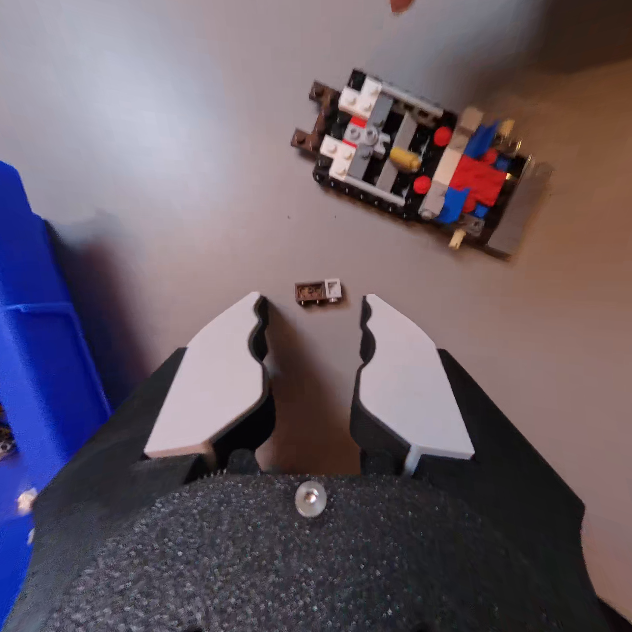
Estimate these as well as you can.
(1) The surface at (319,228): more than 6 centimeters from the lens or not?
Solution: Yes
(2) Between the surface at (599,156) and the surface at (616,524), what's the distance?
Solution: 21.1 centimeters
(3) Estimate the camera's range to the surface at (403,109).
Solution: 13.3 centimeters
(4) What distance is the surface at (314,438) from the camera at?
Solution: 15.2 centimeters
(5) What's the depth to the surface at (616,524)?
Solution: 15.7 centimeters
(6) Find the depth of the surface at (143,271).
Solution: 14.4 centimeters
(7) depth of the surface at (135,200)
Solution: 14.1 centimeters
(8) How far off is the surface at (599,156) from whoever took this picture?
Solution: 14.2 centimeters
